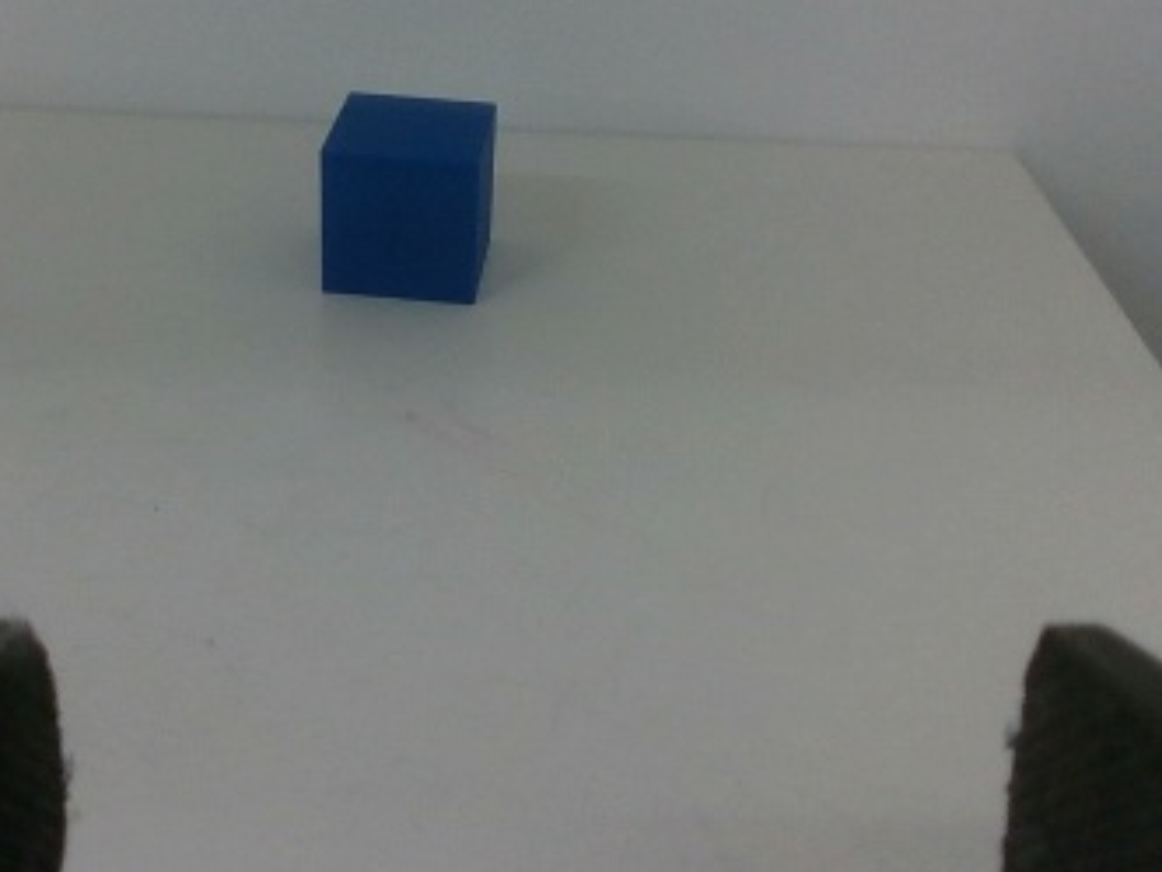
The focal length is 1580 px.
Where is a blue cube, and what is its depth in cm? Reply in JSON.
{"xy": [411, 197], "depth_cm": 48.9}
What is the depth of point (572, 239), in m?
0.555
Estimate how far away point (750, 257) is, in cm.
54.8
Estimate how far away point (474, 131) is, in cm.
50.2
